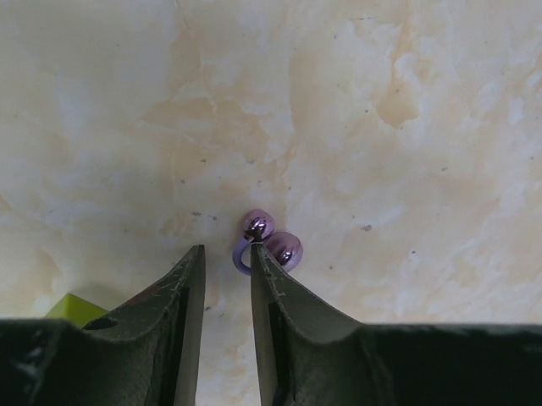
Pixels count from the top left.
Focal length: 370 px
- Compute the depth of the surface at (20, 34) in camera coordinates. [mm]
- 91 millimetres.
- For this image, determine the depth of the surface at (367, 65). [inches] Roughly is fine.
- 5 inches.
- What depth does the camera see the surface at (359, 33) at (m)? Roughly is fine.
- 0.13 metres.
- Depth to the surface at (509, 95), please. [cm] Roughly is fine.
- 17 centimetres.
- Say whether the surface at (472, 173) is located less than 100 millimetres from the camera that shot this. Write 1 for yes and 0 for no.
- 0
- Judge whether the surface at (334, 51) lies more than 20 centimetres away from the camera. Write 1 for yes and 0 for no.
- 0
